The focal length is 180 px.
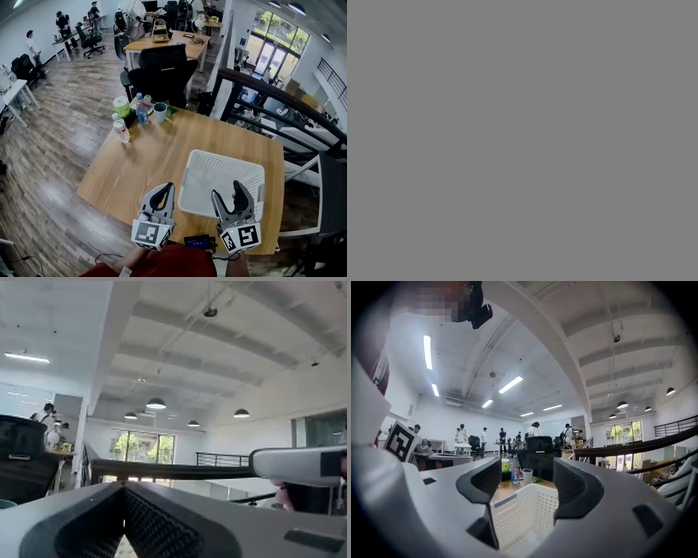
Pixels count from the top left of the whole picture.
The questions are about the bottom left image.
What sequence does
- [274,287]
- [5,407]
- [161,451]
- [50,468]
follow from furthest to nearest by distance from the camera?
[161,451] → [5,407] → [274,287] → [50,468]

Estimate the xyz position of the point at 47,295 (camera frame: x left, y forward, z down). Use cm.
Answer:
(222.8, 233.5, -234.2)

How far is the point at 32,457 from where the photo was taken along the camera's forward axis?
24.42 inches

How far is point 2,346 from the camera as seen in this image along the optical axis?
365.8cm

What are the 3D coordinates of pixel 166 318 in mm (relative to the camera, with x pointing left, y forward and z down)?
(65, 3366, -2023)

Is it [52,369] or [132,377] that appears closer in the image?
[52,369]

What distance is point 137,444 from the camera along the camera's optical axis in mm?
6303

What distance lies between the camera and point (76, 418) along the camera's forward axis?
4.746m

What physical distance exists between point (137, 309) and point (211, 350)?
2335mm

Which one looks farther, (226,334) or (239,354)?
(239,354)

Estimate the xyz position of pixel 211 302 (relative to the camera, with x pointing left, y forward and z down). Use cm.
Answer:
(-58.6, 218.3, -152.9)

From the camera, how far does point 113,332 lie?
1.523 m

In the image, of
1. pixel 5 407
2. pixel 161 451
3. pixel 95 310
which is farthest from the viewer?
pixel 161 451

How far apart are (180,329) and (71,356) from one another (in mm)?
3409

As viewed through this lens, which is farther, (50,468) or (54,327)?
(54,327)

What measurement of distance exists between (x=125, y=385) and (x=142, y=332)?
2.525m

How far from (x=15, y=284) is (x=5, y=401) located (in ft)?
10.911

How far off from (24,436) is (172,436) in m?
6.347

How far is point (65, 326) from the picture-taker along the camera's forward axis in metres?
3.320

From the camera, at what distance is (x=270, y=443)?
19.495 ft

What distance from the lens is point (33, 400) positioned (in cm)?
409.6

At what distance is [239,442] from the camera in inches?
269.93

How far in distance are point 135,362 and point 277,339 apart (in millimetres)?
3838
